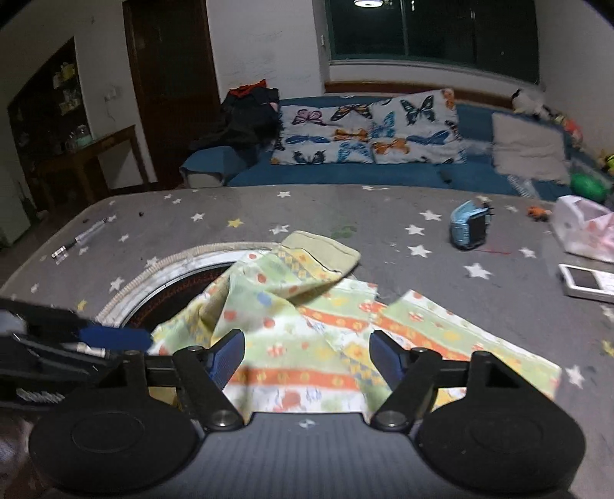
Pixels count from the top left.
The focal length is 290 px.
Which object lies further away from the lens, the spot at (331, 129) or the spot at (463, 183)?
The farther one is the spot at (331, 129).
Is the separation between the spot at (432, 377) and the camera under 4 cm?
No.
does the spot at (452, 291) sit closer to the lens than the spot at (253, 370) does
No.
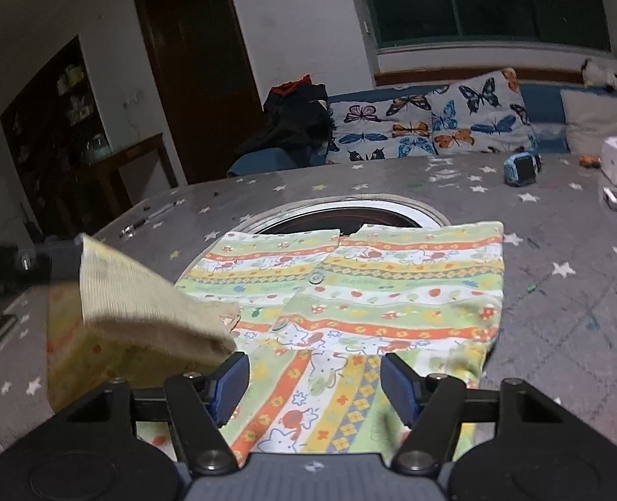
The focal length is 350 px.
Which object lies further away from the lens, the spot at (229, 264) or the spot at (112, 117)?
The farther one is the spot at (112, 117).
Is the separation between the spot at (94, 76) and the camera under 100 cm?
No.
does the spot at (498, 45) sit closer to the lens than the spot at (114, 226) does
No.
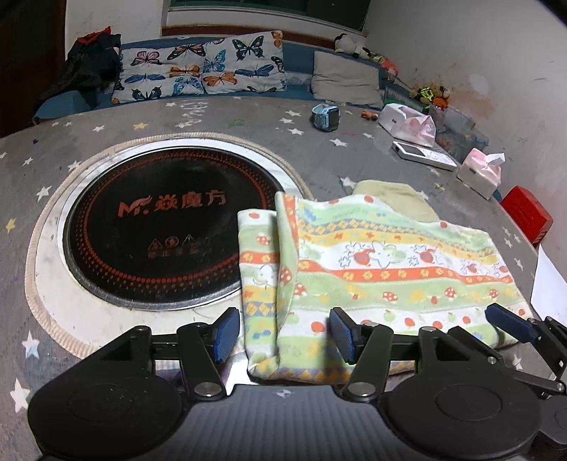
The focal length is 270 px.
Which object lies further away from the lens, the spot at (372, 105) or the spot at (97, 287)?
The farther one is the spot at (372, 105).
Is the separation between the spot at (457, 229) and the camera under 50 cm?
Yes.
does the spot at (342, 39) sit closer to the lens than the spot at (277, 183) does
No.
